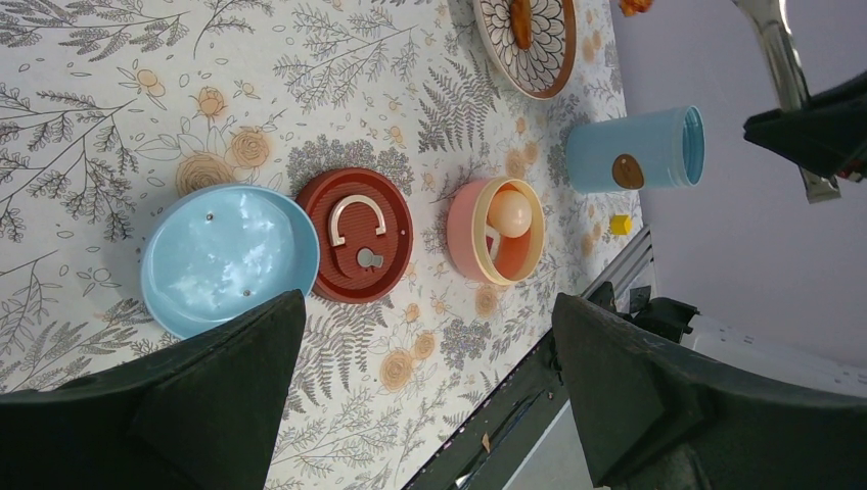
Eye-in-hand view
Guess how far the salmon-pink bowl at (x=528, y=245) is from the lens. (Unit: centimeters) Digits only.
50.7

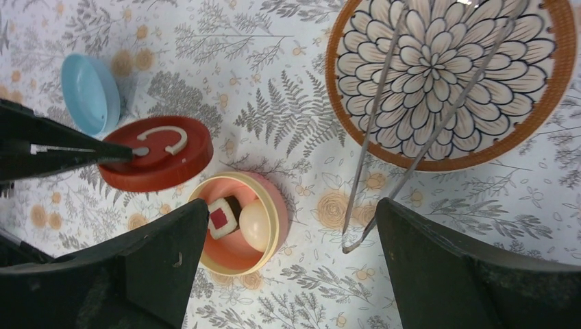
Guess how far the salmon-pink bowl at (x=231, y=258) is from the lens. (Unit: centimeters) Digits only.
34.9

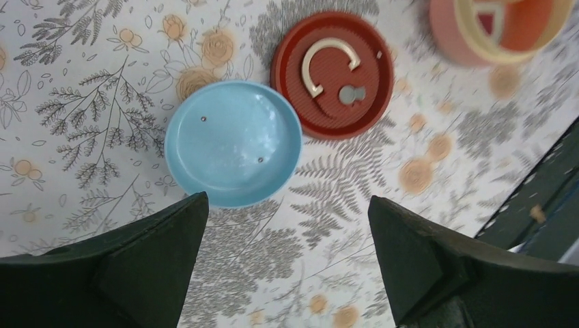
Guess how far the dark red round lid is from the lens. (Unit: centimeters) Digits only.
26.5

